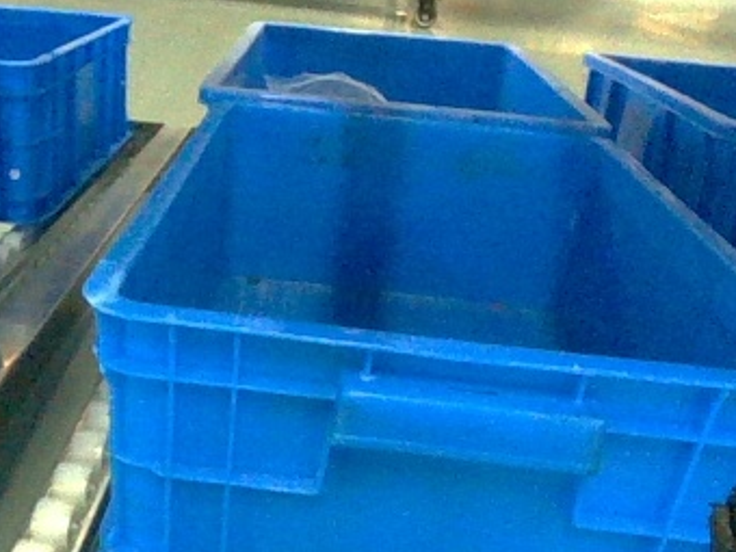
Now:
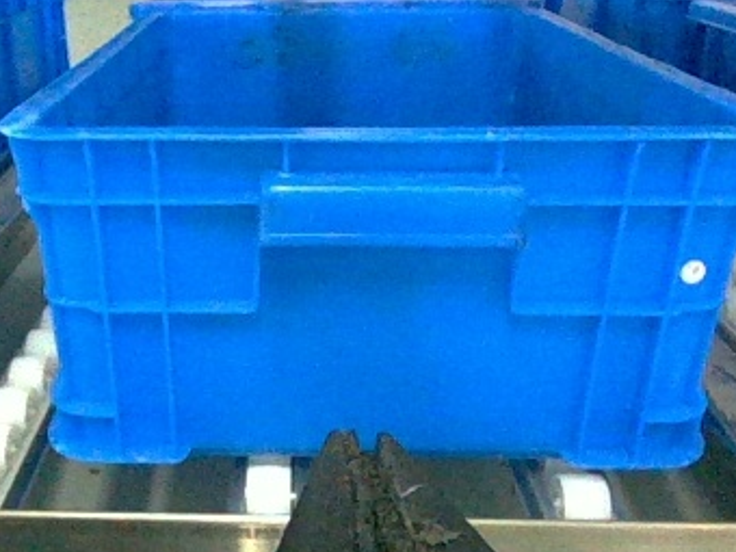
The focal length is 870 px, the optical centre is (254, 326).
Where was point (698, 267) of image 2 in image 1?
out of view
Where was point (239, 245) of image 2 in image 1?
[310, 432]
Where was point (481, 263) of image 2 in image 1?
[548, 476]
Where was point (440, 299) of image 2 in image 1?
[502, 503]
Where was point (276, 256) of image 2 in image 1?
[346, 451]
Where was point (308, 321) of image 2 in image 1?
[368, 507]
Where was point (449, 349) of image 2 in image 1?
[504, 548]
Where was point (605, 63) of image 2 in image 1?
[677, 233]
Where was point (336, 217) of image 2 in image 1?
[412, 428]
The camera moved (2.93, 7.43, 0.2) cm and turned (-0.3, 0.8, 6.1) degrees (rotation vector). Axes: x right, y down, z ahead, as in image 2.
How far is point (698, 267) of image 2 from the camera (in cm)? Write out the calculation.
Same point in image 1: out of view, so can't triangulate
Depth ≈ 36.1 cm
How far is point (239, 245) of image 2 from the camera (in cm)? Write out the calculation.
Same point in image 1: (310, 432)
Lens distortion: small
With the camera's turn undone = (310, 432) rotated by (0.3, -0.8, -6.1) degrees = (308, 421)
Parallax in y = 421 - 245 = 176 px
Pixels from centre = 421 - 326 = 95 px
Depth = (focal length × move down - pixels from centre × move ahead) / parallax = (870 × 7.43 - 95 × 0.2) / 176 = (6464.1 - 19) / 176 = 6445.1 / 176 = 36.6 cm
